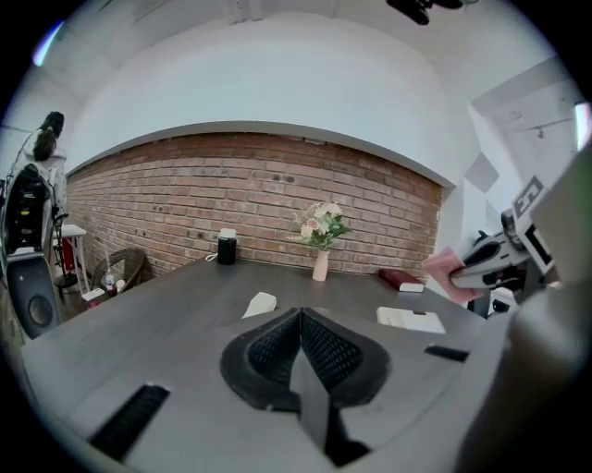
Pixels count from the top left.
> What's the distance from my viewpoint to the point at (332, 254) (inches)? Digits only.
29.0
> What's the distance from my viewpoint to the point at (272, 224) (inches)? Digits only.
27.9
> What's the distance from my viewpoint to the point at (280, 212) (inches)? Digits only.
27.7
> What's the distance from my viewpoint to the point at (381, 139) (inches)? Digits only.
21.7
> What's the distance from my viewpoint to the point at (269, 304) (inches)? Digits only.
11.5
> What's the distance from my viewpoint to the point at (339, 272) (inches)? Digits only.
28.6
